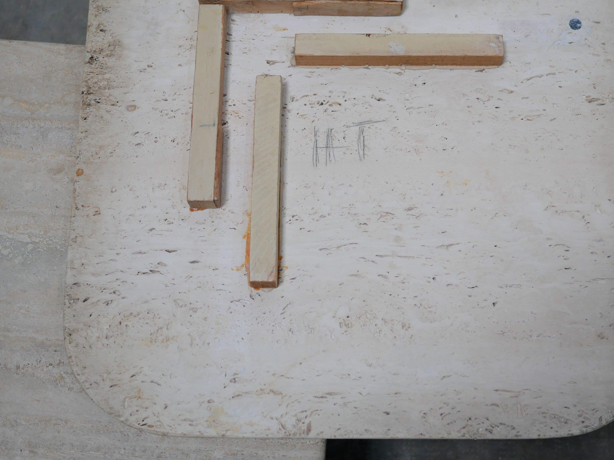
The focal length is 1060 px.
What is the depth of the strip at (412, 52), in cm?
99.2
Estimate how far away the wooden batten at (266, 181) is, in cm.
95.1
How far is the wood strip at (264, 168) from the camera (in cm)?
95.1
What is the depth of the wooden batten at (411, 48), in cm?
99.2
